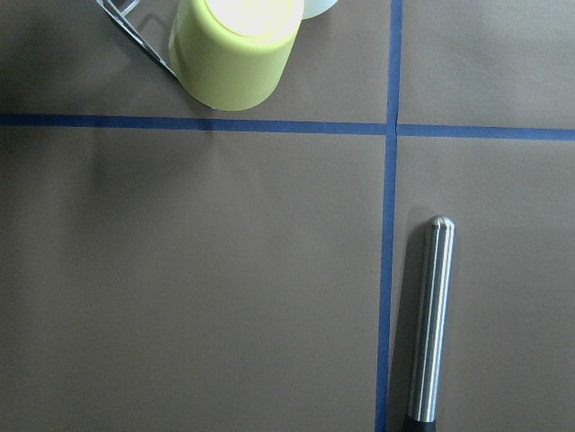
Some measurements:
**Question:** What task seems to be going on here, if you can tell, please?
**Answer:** Unclear; possibly picking up or sorting objects

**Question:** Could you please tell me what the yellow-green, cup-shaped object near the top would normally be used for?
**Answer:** Probably holding drinks or other contents

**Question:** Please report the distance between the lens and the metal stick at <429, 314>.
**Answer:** about 36.0 centimetres

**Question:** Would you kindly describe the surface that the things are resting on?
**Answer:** They are on a flat, grey surface divided by straight blue lines.

